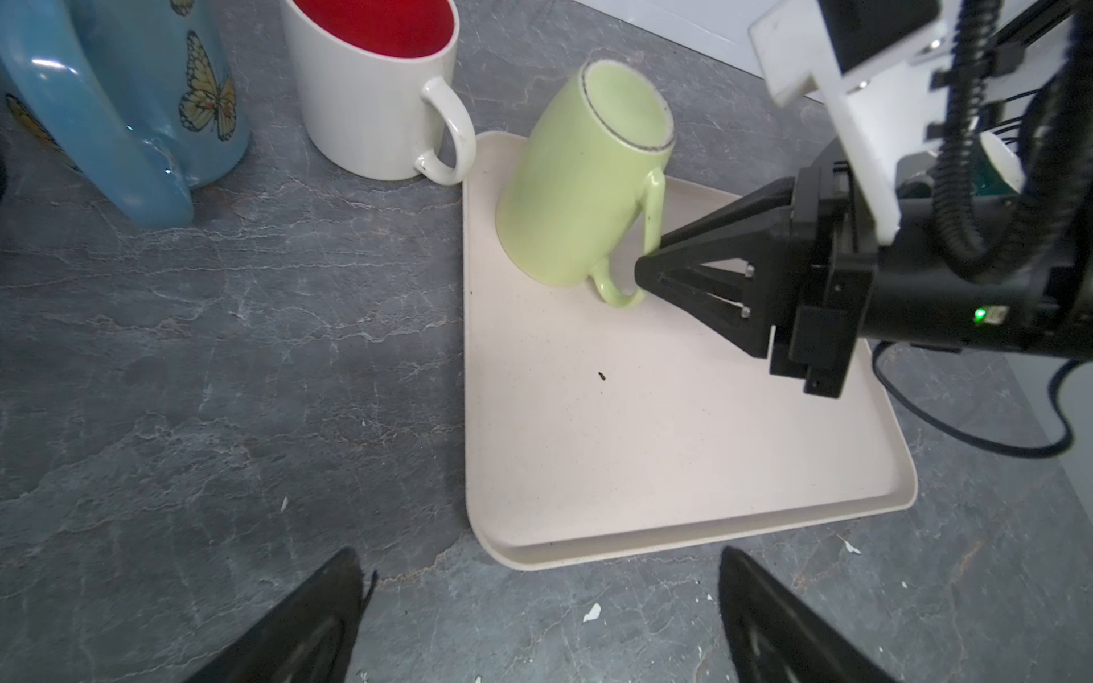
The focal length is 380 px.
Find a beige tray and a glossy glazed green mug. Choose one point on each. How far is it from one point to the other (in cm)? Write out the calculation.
Beige tray: pixel (685, 451), depth ≈ 26.0 cm
Glossy glazed green mug: pixel (586, 179), depth ≈ 19.8 cm
Offset across the image ≈ 16.6 cm
Depth offset = 26.0 - 19.8 = 6.2 cm
Total distance = sqrt(offset across the image^2 + depth offset^2) = sqrt(16.6^2 + 6.2^2) = 17.7 cm
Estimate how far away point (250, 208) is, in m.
0.212
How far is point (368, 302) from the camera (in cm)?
21.8
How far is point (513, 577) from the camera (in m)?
0.197
